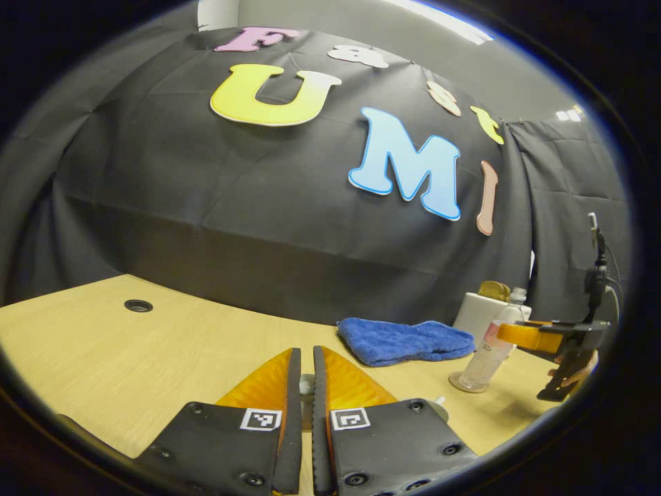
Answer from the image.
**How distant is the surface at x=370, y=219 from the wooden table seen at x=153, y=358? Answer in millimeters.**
Approximately 540 millimeters.

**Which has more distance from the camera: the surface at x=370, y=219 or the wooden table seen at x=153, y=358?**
The surface at x=370, y=219 is more distant.

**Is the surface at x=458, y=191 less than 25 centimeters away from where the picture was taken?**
No.

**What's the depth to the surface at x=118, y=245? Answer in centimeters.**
About 36.4 centimeters from the camera.

